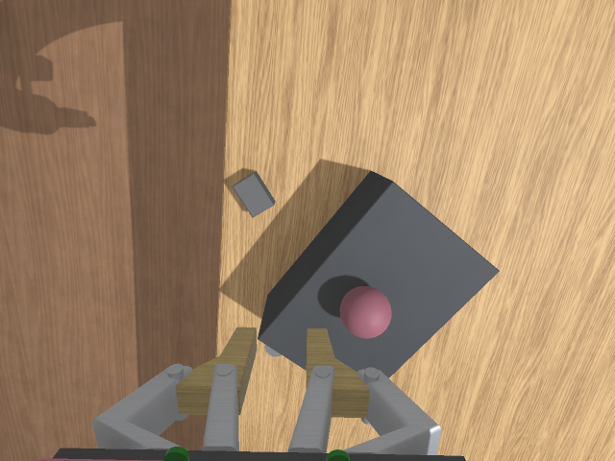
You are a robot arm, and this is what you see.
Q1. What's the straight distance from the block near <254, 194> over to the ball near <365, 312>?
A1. 16.3 cm

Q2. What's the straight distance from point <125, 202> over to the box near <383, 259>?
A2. 102.3 cm

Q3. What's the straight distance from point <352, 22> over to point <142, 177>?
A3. 92.0 cm

